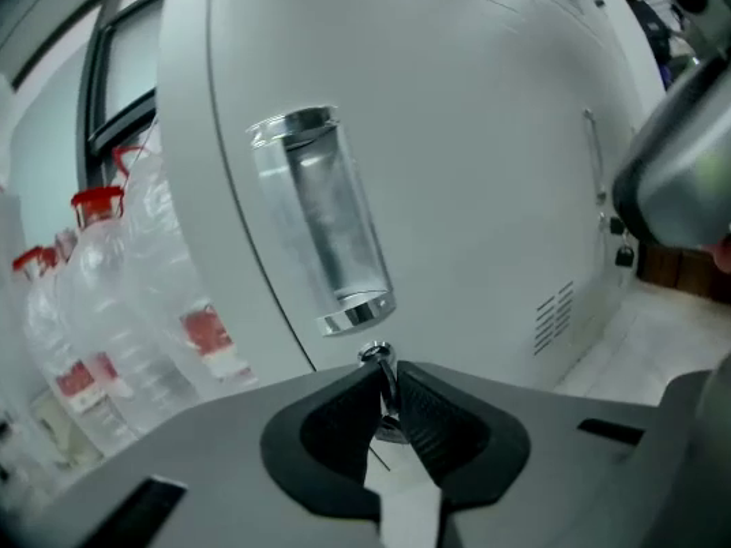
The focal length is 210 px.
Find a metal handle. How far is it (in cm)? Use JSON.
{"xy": [310, 181], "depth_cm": 9.9}
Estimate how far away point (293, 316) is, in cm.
10.8
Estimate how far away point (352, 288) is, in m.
0.112
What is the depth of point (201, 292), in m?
0.216
